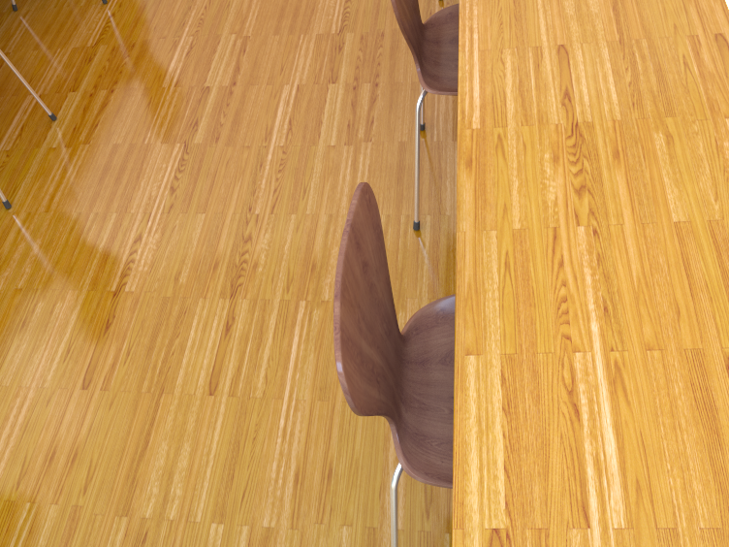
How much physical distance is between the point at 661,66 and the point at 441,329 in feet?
2.05

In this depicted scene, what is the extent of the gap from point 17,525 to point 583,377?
4.17 ft

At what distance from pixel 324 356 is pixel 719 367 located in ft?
3.42

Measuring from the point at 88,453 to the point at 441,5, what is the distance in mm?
1881

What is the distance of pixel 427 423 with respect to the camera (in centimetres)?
138

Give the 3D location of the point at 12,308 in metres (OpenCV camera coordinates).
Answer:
(-0.90, 0.09, 2.24)

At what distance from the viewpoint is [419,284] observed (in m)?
2.09

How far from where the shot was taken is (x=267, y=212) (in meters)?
2.35

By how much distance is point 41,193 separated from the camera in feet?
8.35

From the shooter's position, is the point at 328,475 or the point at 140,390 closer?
the point at 328,475

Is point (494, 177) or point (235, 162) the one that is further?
point (235, 162)

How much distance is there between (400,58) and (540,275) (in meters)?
1.66

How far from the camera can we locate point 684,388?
109 centimetres

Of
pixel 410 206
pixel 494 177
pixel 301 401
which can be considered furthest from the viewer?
pixel 410 206

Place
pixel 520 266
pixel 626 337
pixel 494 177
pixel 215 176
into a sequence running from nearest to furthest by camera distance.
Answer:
pixel 626 337, pixel 520 266, pixel 494 177, pixel 215 176

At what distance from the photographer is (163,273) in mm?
2244

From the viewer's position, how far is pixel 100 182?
2.54 m

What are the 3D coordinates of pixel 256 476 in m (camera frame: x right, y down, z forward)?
(-0.22, 0.42, 1.79)

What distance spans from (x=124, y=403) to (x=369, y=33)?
1531 mm

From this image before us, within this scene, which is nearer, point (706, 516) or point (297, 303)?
point (706, 516)

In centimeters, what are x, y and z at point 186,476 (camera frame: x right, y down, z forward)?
(-37, 43, 182)

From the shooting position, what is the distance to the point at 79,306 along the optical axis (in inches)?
86.9

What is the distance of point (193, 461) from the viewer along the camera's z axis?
1.84m
